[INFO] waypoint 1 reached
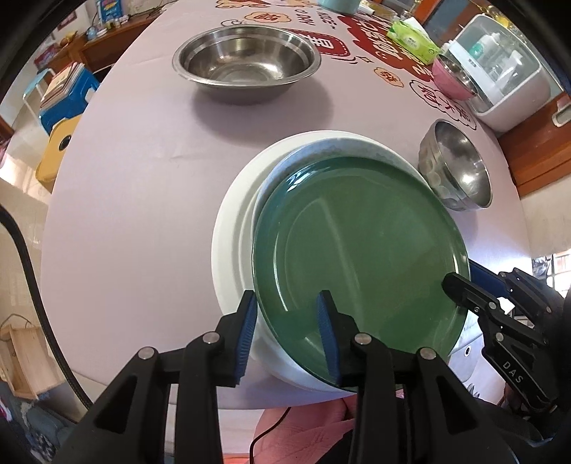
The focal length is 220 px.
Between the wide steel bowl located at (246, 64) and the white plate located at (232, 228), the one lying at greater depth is the wide steel bowl.
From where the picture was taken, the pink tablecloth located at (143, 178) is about 16.3cm away.
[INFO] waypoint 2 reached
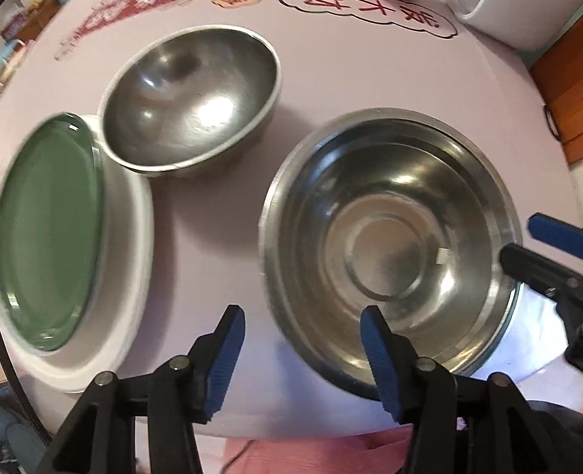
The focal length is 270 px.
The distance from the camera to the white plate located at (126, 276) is 15.1cm.
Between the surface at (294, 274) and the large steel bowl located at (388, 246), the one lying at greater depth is the large steel bowl located at (388, 246).
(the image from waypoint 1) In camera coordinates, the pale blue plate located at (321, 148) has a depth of 16.1cm.
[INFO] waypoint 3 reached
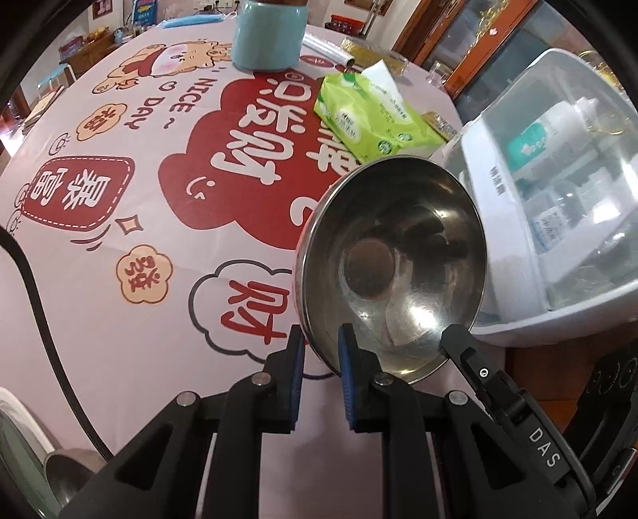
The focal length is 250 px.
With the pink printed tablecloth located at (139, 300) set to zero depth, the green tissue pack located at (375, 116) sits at 5.4cm.
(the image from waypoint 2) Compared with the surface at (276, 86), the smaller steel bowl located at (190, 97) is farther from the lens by 2.6cm.
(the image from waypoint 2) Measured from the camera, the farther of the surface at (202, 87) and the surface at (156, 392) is the surface at (202, 87).
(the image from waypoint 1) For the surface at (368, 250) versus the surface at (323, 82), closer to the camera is the surface at (368, 250).
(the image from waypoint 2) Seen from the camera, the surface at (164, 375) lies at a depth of 6.8cm.
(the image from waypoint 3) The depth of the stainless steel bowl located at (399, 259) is 15.9cm.
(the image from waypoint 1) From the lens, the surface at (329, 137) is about 17.6cm away.
